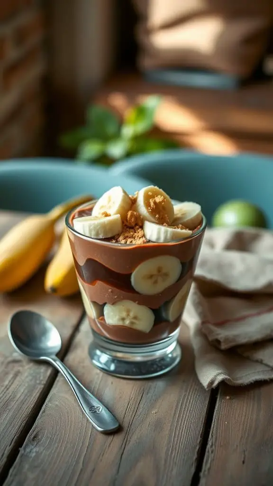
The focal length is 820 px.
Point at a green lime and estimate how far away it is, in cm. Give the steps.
Pixel: (238, 215)
Opposite edges: (213, 214), (265, 216)
Size in the image = √((265 - 213)² + (216 - 214)²) = 52 px
True size ≈ 4.9 cm
Depth = focal length · true size / size in the image = 820 · 4.9 / 52 = 77.3 cm
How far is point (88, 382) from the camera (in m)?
0.524
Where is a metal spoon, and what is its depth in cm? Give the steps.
Pixel: (46, 349)
Opposite edges: (14, 313), (113, 431)
Size in the image = √((113 - 14)² + (431 - 313)²) = 154 px
True size ≈ 10.3 cm
Depth = focal length · true size / size in the image = 820 · 10.3 / 154 = 54.8 cm
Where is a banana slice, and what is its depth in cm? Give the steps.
Pixel: (156, 275)
Opposite edges: (132, 286), (180, 263)
Size in the image = √((180 - 132)² + (286 - 263)²) = 53 px
True size ≈ 3.2 cm
Depth = focal length · true size / size in the image = 820 · 3.2 / 53 = 49.5 cm
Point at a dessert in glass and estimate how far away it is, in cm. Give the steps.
Pixel: (135, 276)
Opposite edges: (134, 377), (138, 191)
Size in the image = √((138 - 134)² + (377 - 191)²) = 186 px
True size ≈ 11.5 cm
Depth = focal length · true size / size in the image = 820 · 11.5 / 186 = 50.7 cm
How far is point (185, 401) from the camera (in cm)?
51.2
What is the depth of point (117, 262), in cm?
49.4
